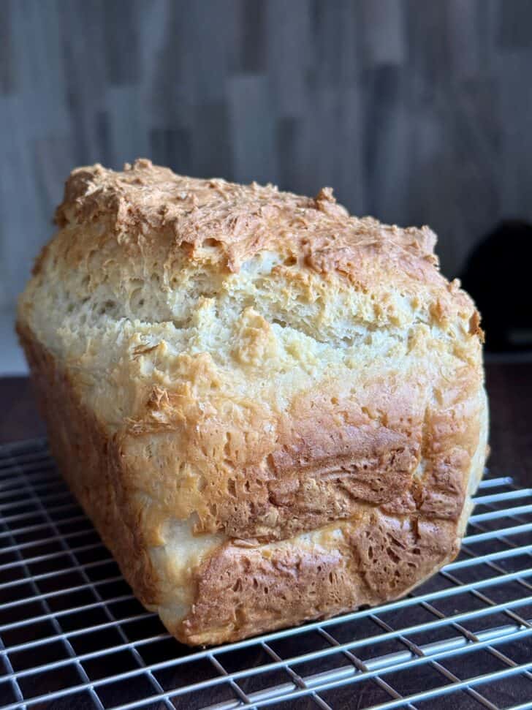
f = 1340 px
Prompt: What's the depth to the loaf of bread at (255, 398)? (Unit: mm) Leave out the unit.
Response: 408

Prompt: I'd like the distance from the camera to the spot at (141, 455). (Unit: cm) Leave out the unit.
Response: 40.5

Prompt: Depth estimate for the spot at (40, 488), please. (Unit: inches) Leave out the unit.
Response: 21.0

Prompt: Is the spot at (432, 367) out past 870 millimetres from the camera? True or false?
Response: false

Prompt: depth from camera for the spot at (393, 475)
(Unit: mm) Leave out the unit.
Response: 425

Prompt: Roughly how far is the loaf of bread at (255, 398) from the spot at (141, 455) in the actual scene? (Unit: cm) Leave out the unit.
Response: 3.9

